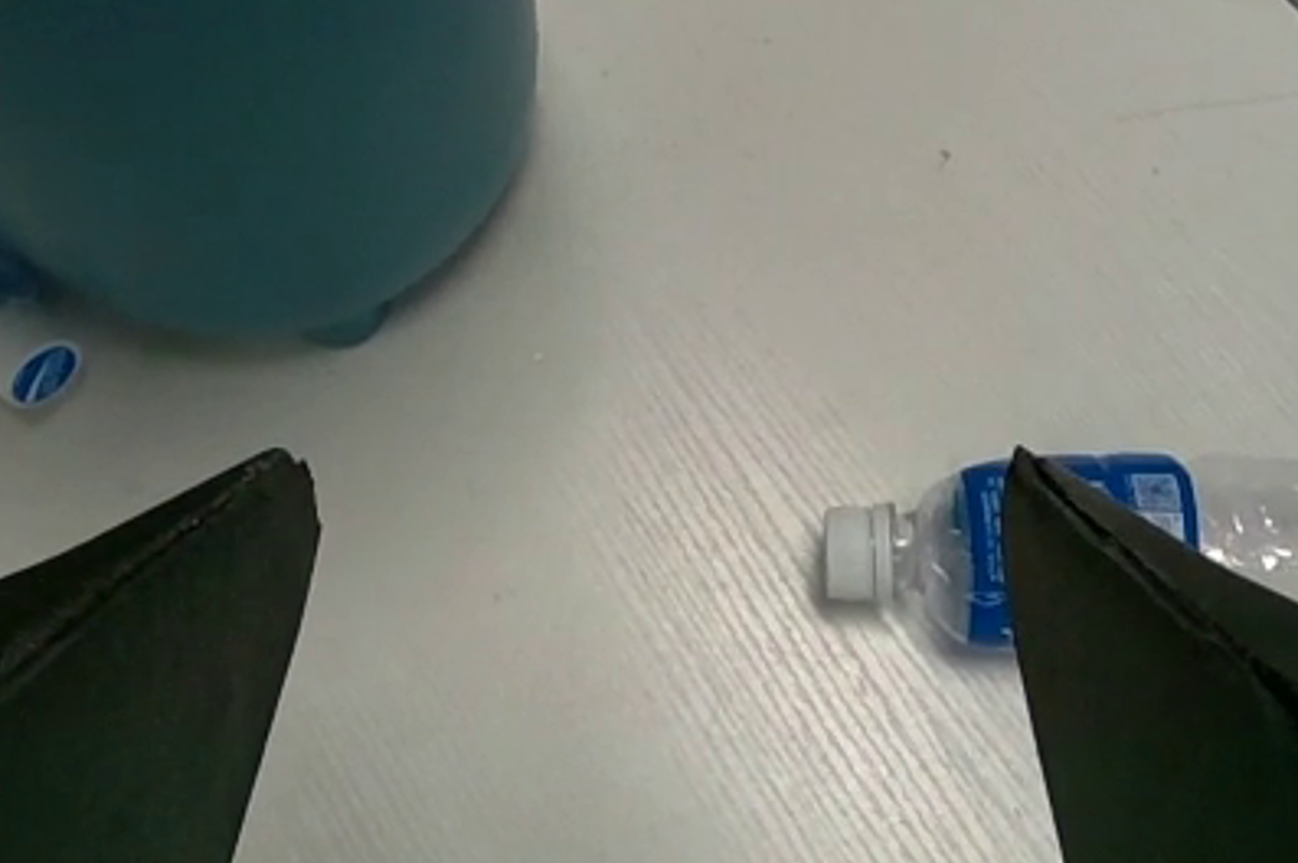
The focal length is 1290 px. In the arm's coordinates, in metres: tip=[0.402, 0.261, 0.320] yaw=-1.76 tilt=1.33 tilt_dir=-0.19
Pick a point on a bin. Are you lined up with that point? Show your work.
Bin: pixel (197, 24)
Where the gripper would land if it went straight down: (677, 777)
Gap right in the image ≈ -0.107 m
Gap up in the image ≈ 0.132 m
Image right, in the arm's axes = (cos(yaw), sin(yaw)) = (cos(-1.76), sin(-1.76)) = (-0.188, -0.982)
Image up, in the arm's axes = (-sin(yaw), cos(yaw)) = (0.982, -0.188)
Move = gap right · image right + gap up · image up = -0.107 · (-0.188, -0.982) + 0.132 · (0.982, -0.188) = (0.150, 0.080) m
New position = tip + move = (0.402, 0.261) + (0.150, 0.080) = (0.552, 0.341) m
Distance to move = √(0.150² + 0.080²) = 0.170 m
Lined up (within 0.02 m)? 0.170 ≥ 0.02, so no
